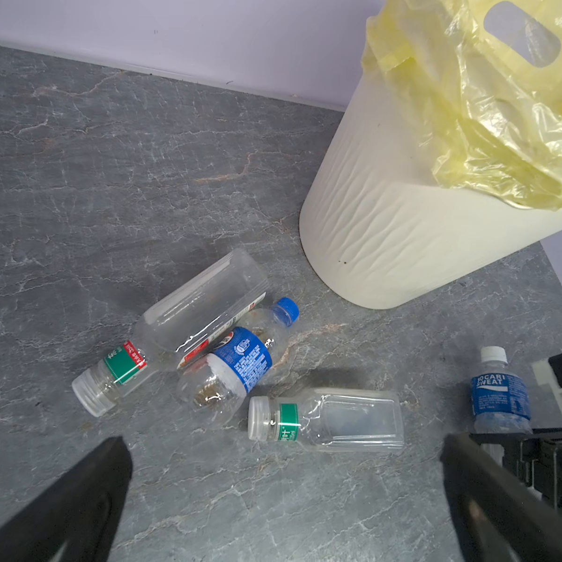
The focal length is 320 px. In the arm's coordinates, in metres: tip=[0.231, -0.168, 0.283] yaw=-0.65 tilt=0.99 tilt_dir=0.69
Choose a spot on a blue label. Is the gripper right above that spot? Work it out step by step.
Blue label: pixel (242, 359)
Going straight down, the gripper lands at: (191, 457)
Offset right in the image ~ 0.035 m
Offset up in the image ~ 0.081 m
Image right, in the arm's axes = (cos(yaw), sin(yaw)) = (cos(-0.65), sin(-0.65)) = (0.796, -0.605)
Image up, in the arm's axes = (-sin(yaw), cos(yaw)) = (0.605, 0.796)
Move = offset right * image right + offset up * image up = 0.035 * (0.796, -0.605) + 0.081 * (0.605, 0.796) = (0.077, 0.043) m
New position = tip + move = (0.231, -0.168) + (0.077, 0.043) = (0.308, -0.125) m
Distance to move = sqrt(0.077**2 + 0.043**2) = 0.088 m
Lined up (within 0.02 m)? 0.088 >= 0.02, so no
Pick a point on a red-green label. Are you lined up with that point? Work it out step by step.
Red-green label: pixel (126, 364)
Going straight down, the gripper lands at: (191, 457)
Offset right in the image ~ -0.072 m
Offset up in the image ~ 0.073 m
Image right, in the arm's axes = (cos(yaw), sin(yaw)) = (cos(-0.65), sin(-0.65)) = (0.796, -0.605)
Image up, in the arm's axes = (-sin(yaw), cos(yaw)) = (0.605, 0.796)
Move = offset right * image right + offset up * image up = -0.072 * (0.796, -0.605) + 0.073 * (0.605, 0.796) = (-0.013, 0.102) m
New position = tip + move = (0.231, -0.168) + (-0.013, 0.102) = (0.218, -0.066) m
Distance to move = sqrt((-0.013)**2 + 0.102**2) = 0.103 m
Lined up (within 0.02 m)? 0.103 >= 0.02, so no
